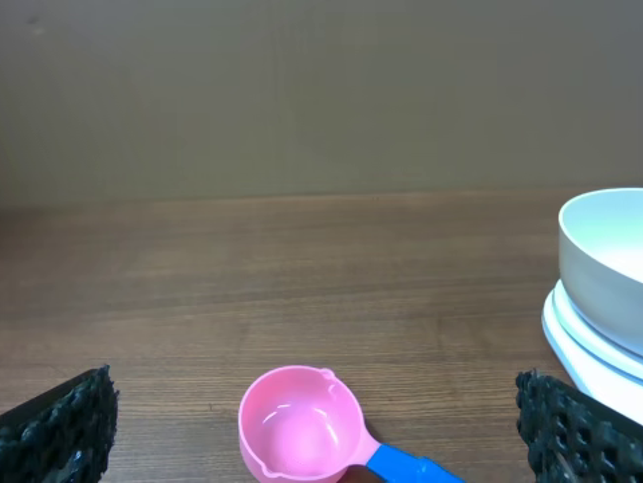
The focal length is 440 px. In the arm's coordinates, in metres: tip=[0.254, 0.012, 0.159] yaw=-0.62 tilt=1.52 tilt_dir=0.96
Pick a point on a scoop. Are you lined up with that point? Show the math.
Scoop: pixel (306, 438)
Spot straight below the gripper: below the picture
Offset right in the picture: about -0.021 m
Offset up in the picture: about 0.114 m
Picture right, in the arm's axes = (cos(yaw), sin(yaw)) = (cos(-0.62), sin(-0.62)) = (0.814, -0.581)
Picture up, in the arm's axes = (-sin(yaw), cos(yaw)) = (0.581, 0.814)
Move = offset right * picture right + offset up * picture up = -0.021 * (0.814, -0.581) + 0.114 * (0.581, 0.814) = (0.049, 0.105) m
Goal = tip + move = (0.254, 0.012) + (0.049, 0.105) = (0.303, 0.117) m
Distance to move = sqrt(0.049^2 + 0.105^2) = 0.116 m
Lined up (within 0.02 m)? 0.116 >= 0.02, so no
